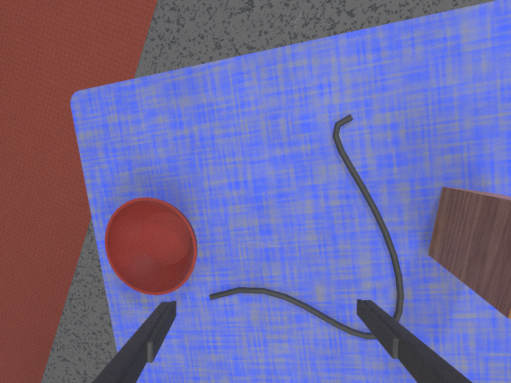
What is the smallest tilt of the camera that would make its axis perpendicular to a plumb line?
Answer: Roughly 77°.
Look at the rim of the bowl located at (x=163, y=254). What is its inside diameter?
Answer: Roughly 79 mm.
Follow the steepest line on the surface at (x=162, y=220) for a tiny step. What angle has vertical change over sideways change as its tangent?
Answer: Roughly 0°.
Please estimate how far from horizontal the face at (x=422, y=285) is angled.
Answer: Roughly 0°.
